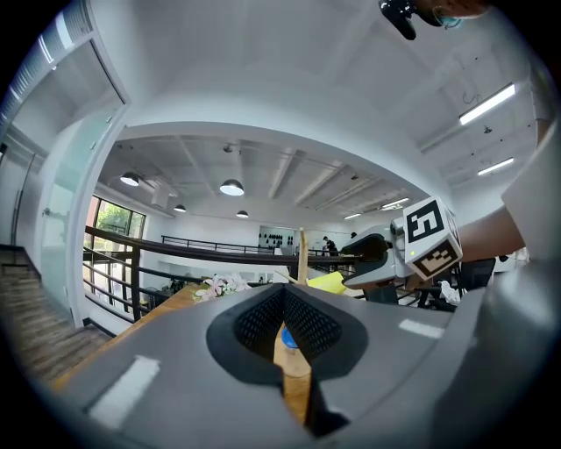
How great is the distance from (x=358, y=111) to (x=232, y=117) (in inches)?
76.64

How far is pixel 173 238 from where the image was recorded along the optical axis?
18.084 ft

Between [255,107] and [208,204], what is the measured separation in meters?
6.058

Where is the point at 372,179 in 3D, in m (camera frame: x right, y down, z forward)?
(2.996, -1.378, 3.801)

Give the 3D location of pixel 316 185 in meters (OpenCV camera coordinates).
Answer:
(1.297, -1.351, 4.886)

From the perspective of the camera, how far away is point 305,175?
183.58 inches

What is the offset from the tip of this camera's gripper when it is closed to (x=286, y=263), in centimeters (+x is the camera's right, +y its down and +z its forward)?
(2.3, 28.0, 88.2)

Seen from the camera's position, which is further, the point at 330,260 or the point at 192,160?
the point at 192,160

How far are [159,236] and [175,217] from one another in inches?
49.22

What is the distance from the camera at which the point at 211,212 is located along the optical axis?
6.144 metres

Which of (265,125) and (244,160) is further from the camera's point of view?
(244,160)

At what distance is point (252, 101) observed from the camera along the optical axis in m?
1.152

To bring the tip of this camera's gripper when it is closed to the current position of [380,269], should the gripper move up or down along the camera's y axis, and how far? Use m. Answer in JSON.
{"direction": "down", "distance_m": 0.023}

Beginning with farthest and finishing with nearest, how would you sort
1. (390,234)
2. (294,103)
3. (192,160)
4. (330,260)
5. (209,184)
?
(209,184) → (192,160) → (294,103) → (330,260) → (390,234)

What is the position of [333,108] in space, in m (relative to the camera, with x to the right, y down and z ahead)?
(0.709, -1.555, 1.427)

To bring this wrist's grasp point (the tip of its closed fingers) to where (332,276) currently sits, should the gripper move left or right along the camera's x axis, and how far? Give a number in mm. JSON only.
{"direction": "right", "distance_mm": 107}

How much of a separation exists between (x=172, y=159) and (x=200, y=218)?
3415 millimetres

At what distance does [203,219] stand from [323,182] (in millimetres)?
5764

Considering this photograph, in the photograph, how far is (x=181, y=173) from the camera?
4.062 metres

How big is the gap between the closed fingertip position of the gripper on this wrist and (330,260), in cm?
109.5

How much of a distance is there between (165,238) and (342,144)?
26.154 ft

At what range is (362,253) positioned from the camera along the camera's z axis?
9.87 inches

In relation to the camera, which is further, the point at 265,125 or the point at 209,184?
the point at 209,184

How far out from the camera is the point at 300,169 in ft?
14.126

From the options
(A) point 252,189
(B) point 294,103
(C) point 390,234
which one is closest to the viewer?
(C) point 390,234

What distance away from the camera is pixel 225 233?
6250 mm

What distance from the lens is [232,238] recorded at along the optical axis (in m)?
6.298
